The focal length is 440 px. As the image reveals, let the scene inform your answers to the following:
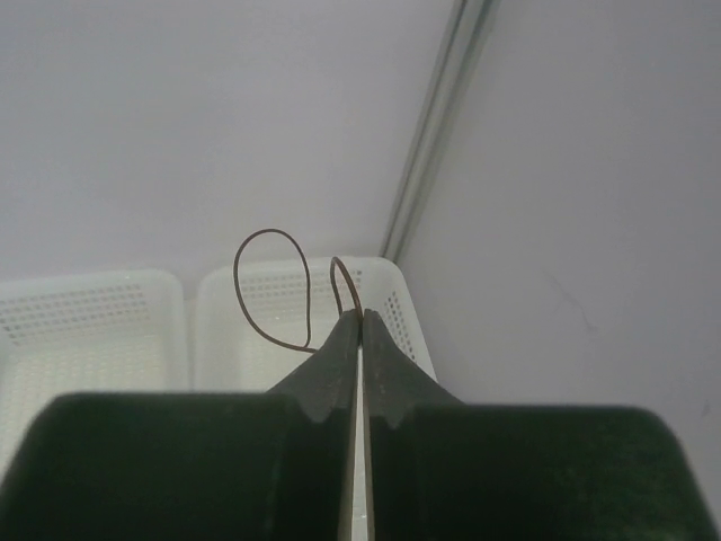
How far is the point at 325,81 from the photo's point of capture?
45.1cm

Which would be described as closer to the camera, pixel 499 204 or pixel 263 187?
pixel 499 204

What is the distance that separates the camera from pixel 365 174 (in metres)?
0.571

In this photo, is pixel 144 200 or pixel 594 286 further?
pixel 144 200

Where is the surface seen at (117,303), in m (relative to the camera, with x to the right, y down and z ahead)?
(-0.330, 0.043, 0.570)

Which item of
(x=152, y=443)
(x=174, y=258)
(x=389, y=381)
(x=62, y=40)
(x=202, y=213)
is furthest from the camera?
(x=174, y=258)

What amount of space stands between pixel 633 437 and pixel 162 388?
25.45 inches

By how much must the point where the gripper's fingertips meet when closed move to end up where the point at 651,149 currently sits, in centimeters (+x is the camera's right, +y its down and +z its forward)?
(20.8, -10.6, 17.2)

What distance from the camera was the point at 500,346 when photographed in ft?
1.704

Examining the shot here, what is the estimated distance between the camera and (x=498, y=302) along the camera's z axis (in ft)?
1.680

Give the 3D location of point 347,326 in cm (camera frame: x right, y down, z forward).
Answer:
(-0.6, 1.6, 12.8)

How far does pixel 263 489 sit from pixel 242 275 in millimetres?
591

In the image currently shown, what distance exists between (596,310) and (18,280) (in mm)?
632

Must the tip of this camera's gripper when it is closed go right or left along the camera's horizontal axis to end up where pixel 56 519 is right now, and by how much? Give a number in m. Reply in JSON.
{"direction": "left", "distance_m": 0.019}

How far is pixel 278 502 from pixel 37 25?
1.455 ft

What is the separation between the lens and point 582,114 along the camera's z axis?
370mm

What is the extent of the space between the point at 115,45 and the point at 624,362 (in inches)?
19.74

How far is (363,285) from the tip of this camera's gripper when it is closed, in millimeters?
516

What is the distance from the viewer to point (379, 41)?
0.437m

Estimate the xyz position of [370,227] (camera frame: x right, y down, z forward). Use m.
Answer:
(0.002, -0.066, 0.658)

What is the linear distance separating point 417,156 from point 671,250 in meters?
0.327

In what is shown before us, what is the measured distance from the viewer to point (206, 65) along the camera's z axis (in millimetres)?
400

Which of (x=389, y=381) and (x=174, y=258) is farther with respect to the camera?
(x=174, y=258)

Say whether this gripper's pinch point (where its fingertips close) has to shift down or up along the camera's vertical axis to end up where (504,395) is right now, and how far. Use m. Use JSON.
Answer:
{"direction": "down", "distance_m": 0.131}

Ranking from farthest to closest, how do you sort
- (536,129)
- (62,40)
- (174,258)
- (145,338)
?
(145,338), (174,258), (536,129), (62,40)

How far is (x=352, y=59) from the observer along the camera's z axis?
44.2 centimetres

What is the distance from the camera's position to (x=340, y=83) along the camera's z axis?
1.508ft
